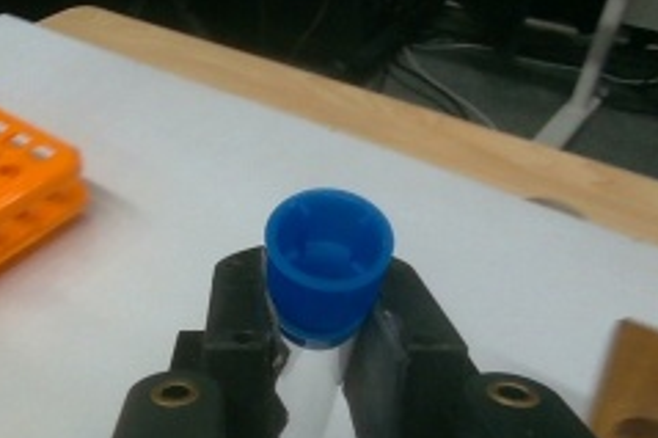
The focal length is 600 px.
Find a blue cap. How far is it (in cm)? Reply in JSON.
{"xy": [329, 232], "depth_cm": 8.3}
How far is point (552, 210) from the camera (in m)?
0.349
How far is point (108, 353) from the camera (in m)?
0.289
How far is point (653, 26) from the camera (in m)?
1.356
